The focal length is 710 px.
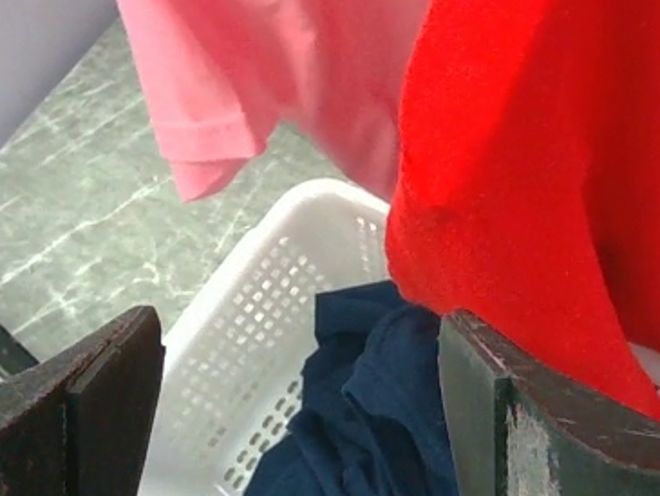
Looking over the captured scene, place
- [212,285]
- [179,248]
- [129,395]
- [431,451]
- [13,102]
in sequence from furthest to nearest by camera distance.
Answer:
[13,102] → [179,248] → [212,285] → [431,451] → [129,395]

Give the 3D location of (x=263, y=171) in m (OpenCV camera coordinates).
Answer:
(-0.061, -0.070, 0.644)

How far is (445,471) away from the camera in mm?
352

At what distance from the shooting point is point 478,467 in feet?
0.386

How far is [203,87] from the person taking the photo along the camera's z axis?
295 mm

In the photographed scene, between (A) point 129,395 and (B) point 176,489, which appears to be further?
(B) point 176,489

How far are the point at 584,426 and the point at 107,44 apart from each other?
77.1 centimetres

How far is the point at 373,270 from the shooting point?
0.531 meters

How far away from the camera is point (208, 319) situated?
1.582ft

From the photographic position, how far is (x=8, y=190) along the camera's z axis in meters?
0.717

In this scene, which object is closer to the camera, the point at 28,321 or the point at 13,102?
the point at 28,321

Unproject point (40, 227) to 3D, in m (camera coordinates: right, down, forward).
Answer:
(-0.281, -0.020, 0.687)

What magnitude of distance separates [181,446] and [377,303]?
17.1 cm

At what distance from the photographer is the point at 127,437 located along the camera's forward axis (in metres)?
0.124

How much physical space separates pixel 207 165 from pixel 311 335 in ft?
0.842

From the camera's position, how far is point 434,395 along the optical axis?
343 mm

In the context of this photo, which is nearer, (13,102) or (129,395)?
(129,395)

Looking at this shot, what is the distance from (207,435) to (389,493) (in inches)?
7.00

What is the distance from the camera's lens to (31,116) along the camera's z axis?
0.752 meters

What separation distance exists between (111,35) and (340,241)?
41.8 centimetres

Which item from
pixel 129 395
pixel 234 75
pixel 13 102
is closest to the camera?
pixel 129 395

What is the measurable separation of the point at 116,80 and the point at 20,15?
117 mm

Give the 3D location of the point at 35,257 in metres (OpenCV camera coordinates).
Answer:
(-0.280, 0.009, 0.672)
